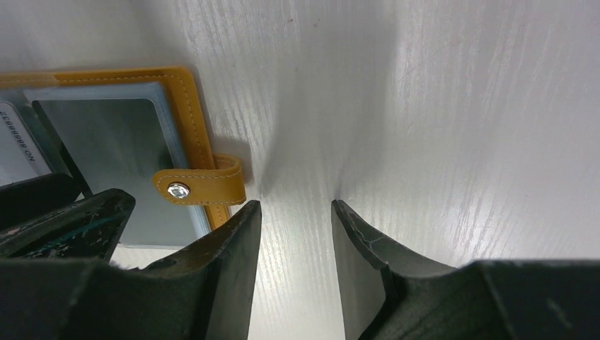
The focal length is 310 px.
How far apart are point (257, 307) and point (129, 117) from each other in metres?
0.15

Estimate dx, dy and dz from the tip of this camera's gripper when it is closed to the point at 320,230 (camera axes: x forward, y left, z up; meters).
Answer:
(0.017, -0.013, -0.016)

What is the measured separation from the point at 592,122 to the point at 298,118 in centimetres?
11.8

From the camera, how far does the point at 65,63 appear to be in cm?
12.6

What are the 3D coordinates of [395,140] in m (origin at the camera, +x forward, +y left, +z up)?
(0.133, -0.042, 0.013)

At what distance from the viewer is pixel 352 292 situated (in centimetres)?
8.8

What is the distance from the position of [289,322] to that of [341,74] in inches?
7.08

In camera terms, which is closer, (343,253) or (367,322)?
(367,322)

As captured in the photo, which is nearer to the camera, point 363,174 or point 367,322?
point 367,322

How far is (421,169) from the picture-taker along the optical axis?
0.459ft

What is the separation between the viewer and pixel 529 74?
11.4 centimetres

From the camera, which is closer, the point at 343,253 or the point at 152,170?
the point at 343,253

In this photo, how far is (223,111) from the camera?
13.2 cm

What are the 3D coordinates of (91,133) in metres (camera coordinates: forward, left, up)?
(0.136, 0.093, 0.017)

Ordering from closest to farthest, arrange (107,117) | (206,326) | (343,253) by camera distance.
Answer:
(206,326) < (343,253) < (107,117)

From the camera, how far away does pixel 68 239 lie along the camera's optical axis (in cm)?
11.1

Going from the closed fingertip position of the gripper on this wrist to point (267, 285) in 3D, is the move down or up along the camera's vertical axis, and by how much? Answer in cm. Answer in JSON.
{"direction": "down", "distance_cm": 5.7}

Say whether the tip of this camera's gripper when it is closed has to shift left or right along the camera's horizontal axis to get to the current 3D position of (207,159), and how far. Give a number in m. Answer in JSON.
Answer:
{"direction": "left", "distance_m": 0.040}

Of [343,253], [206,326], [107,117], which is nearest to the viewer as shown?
[206,326]

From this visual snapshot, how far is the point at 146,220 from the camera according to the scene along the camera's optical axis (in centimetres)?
16.3

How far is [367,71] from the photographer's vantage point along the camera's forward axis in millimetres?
118

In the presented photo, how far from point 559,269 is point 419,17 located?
0.10 m

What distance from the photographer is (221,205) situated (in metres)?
0.15

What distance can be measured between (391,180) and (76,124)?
14.5cm

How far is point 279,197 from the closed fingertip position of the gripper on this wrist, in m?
0.01

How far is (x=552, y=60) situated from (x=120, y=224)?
0.598 feet

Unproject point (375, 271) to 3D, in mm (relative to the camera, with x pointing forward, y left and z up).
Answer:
(65, -16, -21)
